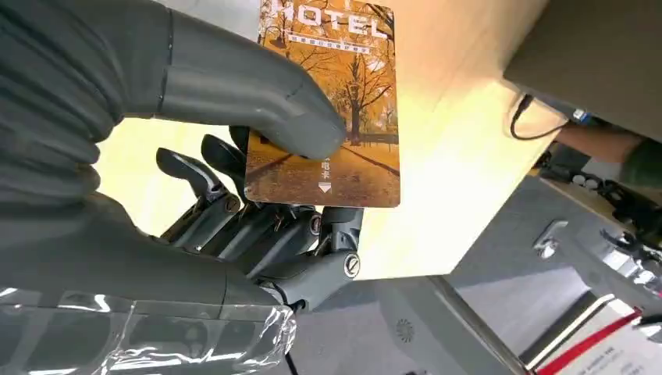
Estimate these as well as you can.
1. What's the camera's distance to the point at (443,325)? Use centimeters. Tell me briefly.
The camera sees the point at (443,325) at a depth of 132.7cm.
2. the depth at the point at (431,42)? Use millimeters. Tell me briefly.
The point at (431,42) appears at a camera distance of 316mm.
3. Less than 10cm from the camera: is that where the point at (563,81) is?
no
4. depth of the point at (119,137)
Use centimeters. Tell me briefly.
Seen from the camera, the point at (119,137) lies at a depth of 24.5cm.
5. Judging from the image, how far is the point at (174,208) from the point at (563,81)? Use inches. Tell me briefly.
The distance from the point at (174,208) to the point at (563,81) is 13.9in.
